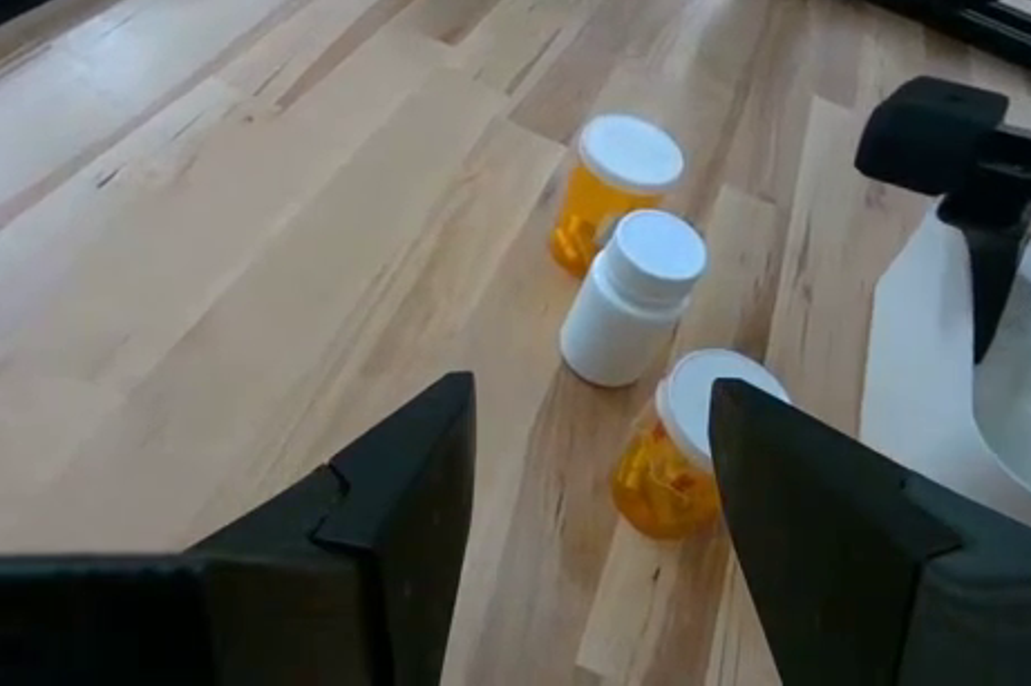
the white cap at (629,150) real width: 4.6cm
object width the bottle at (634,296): 3.8cm
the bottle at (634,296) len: 7.6cm
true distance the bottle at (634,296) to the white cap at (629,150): 7.4cm
